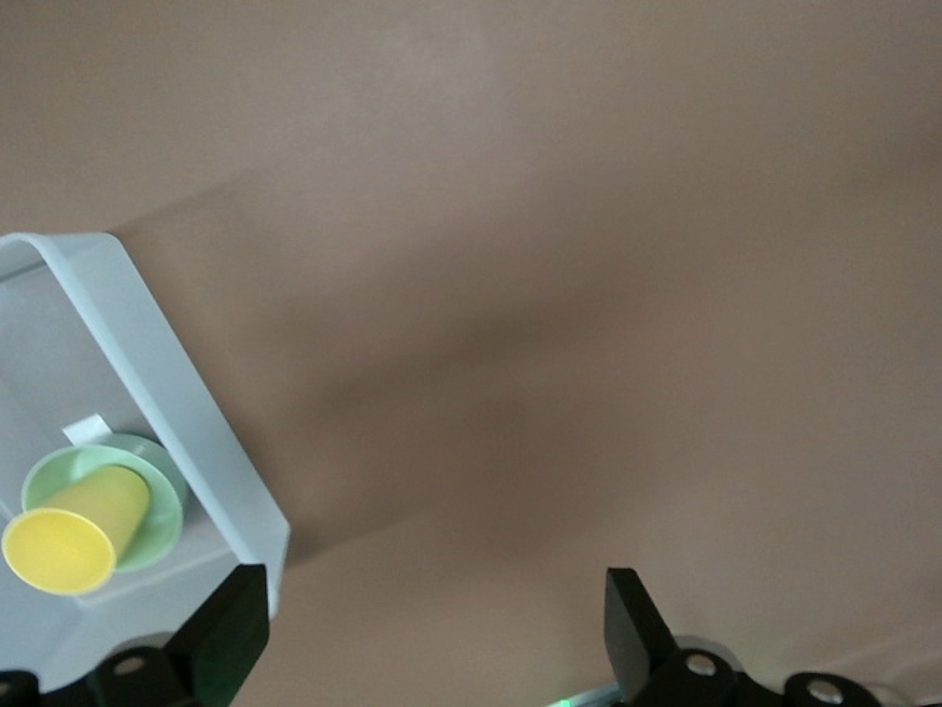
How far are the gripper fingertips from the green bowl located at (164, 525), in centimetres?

~43.1 centimetres

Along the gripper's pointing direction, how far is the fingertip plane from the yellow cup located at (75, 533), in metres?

~0.246 metres

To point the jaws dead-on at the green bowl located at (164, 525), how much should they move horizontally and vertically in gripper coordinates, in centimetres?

left by 26.3 centimetres, down by 11.1 centimetres

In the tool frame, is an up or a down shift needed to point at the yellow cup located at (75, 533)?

down

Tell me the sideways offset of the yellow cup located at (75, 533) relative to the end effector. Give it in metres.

left by 0.286 metres

